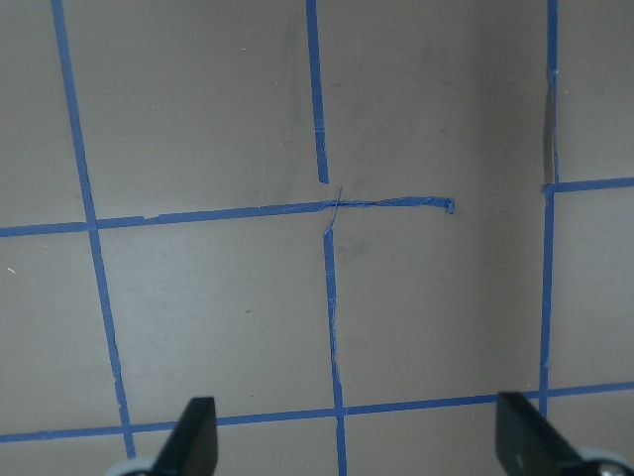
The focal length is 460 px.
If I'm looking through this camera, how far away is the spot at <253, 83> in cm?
45.6 centimetres.
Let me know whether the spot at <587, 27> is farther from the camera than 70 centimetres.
Nope.
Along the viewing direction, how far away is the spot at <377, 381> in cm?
52.2 centimetres.
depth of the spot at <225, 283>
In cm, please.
49.5 centimetres.
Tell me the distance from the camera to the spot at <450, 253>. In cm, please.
49.5 centimetres.
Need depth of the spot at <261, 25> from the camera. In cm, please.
44.5 centimetres.
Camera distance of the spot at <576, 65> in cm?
46.0 centimetres.
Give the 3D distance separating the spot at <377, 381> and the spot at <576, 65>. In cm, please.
39.0 centimetres.
